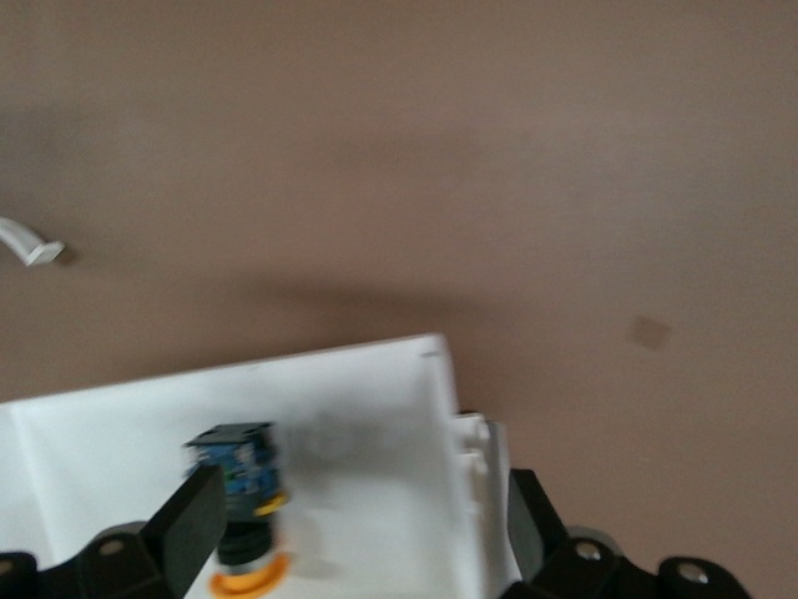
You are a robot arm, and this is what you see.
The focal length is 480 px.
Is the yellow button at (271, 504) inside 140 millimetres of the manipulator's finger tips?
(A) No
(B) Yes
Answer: (B)
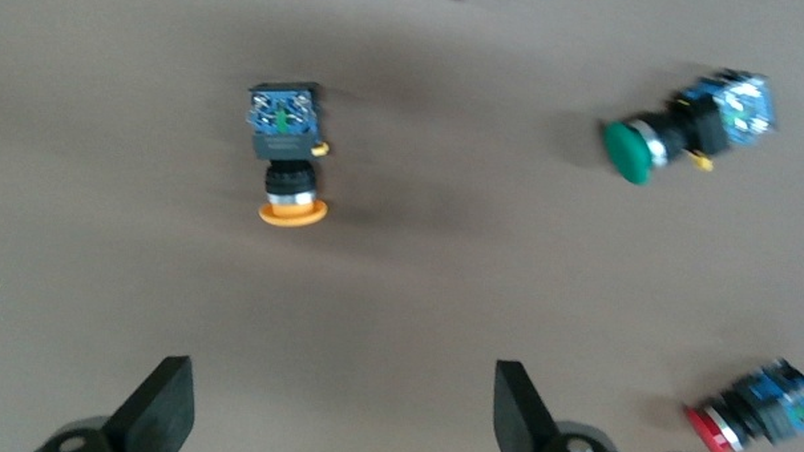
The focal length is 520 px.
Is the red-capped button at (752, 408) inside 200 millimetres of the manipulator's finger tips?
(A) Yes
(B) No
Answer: (B)
